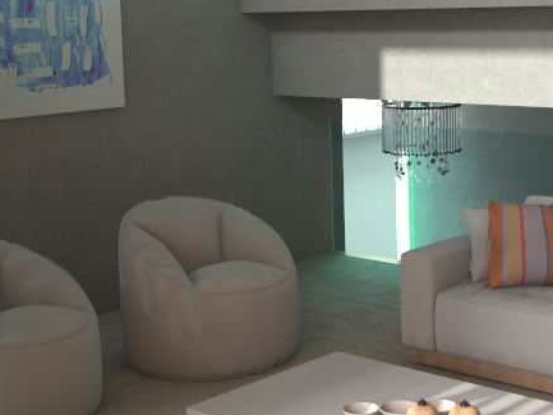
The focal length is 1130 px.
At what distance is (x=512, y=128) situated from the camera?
8.40 m

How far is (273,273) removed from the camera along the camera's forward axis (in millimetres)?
5795

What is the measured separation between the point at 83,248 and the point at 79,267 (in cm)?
11

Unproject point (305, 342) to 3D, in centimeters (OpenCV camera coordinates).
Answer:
(16, 73, 616)

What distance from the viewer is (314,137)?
812cm

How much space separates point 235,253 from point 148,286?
64 cm

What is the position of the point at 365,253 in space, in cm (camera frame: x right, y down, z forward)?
(64, 33, 808)

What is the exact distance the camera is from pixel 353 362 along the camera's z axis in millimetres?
4999

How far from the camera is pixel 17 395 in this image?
4.79 metres

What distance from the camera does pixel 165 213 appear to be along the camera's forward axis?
19.8 ft

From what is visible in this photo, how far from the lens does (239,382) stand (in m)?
5.57

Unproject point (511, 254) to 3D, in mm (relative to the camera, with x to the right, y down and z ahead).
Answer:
(1150, 231, 5497)

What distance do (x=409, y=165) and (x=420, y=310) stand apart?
2242mm

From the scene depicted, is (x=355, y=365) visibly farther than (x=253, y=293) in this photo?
No

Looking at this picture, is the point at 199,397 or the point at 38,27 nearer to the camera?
the point at 199,397

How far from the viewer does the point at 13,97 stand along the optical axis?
628 cm

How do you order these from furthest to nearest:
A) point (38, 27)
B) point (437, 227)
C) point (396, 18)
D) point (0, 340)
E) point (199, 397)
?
point (437, 227)
point (396, 18)
point (38, 27)
point (199, 397)
point (0, 340)

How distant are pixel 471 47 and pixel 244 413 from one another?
302 cm

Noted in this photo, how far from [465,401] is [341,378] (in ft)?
2.47

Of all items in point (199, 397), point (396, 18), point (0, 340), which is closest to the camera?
point (0, 340)

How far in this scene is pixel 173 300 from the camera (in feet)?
18.2

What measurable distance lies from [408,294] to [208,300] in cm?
98

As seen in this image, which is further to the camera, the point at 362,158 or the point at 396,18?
the point at 362,158
